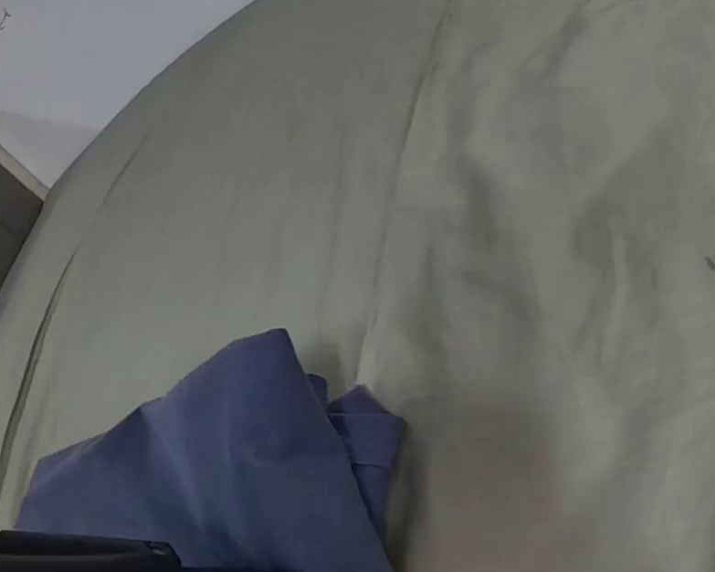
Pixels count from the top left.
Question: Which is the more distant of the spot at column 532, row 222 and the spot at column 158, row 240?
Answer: The spot at column 158, row 240.

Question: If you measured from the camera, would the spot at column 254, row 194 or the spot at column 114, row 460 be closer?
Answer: The spot at column 114, row 460.

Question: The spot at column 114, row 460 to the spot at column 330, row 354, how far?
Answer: ~109 millimeters.

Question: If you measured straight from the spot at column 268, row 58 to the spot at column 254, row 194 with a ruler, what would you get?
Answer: ~288 millimeters.

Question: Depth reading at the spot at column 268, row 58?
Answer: ~570 millimeters.

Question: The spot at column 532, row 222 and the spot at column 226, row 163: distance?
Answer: ~302 millimeters.

